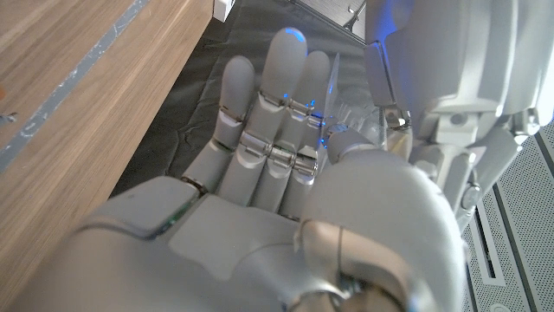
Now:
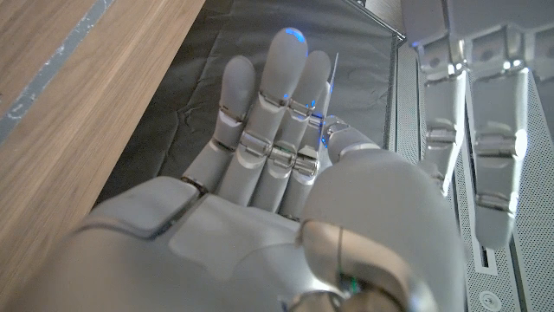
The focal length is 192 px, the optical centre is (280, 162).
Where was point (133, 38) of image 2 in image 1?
[139, 63]
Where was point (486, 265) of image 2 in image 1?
[493, 276]
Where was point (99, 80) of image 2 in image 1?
[106, 101]
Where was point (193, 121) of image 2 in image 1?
[193, 140]
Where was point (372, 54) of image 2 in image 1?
[362, 73]
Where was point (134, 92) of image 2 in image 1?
[137, 113]
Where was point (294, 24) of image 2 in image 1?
hidden
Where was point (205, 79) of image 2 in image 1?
[205, 100]
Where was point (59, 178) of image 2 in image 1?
[62, 197]
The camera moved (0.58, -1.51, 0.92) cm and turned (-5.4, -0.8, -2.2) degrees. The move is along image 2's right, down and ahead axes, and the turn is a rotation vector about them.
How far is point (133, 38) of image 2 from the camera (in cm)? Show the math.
Match in image 1: (139, 63)
Lens distortion: small, but non-square pixels can throw off triangulation
Estimated depth: about 35.9 cm
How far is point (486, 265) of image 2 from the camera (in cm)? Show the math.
Match in image 1: (493, 276)
Lens distortion: small, but non-square pixels can throw off triangulation
Estimated depth: about 93.9 cm
